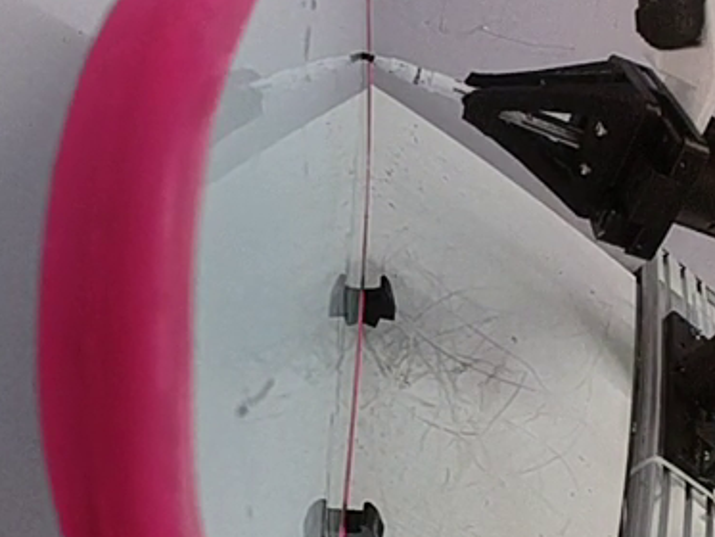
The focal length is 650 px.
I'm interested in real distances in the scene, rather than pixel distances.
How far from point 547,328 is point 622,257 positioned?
22.1cm

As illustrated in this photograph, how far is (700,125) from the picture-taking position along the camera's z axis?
270mm

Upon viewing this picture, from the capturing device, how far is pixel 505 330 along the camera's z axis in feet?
1.67

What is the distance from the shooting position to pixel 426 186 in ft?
1.94

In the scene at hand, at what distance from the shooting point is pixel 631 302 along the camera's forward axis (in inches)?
25.31

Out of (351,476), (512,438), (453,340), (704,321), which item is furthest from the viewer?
(704,321)

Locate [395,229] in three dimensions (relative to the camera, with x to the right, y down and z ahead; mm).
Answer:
(31, -32, 526)

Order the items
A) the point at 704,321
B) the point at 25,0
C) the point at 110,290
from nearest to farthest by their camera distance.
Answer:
the point at 110,290, the point at 25,0, the point at 704,321

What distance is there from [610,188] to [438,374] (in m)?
0.19

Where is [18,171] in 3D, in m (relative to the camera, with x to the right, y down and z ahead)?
(-0.219, -0.065, 0.382)

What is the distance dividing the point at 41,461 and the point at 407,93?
540 mm

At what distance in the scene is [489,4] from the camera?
62.7cm

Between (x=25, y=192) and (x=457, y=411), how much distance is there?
1.040ft

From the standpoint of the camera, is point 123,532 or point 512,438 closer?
point 123,532

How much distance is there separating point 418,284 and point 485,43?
0.30 metres

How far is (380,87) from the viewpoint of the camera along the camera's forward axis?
0.68 metres

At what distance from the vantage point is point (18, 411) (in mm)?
286

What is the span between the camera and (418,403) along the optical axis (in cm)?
41.8

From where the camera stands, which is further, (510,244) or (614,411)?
(510,244)

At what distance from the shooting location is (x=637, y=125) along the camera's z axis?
0.908 ft

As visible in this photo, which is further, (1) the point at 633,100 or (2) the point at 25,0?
(2) the point at 25,0

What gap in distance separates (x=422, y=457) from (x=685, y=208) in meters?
0.21

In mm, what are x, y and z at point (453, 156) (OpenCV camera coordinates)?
(98, -113, 654)
